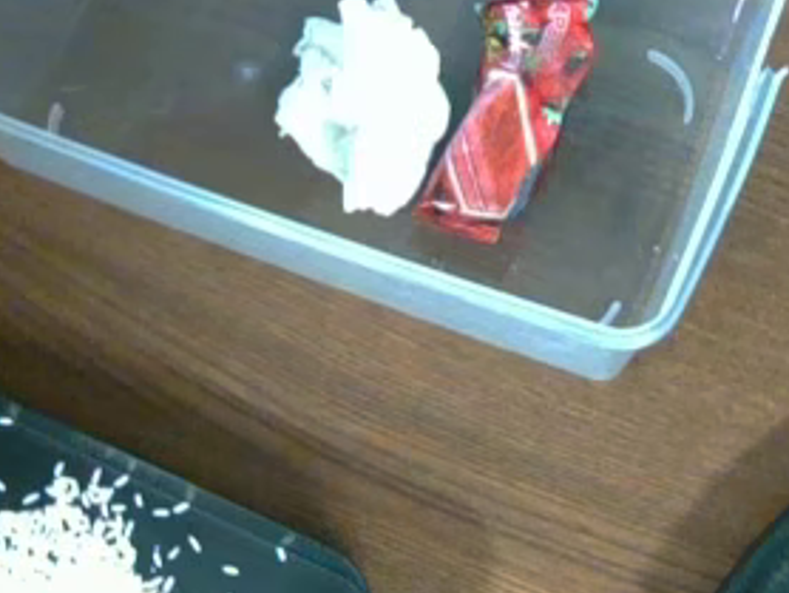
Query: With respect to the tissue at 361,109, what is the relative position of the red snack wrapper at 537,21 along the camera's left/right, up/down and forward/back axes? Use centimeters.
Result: right: 7, up: 4, forward: 2
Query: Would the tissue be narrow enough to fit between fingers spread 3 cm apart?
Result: no
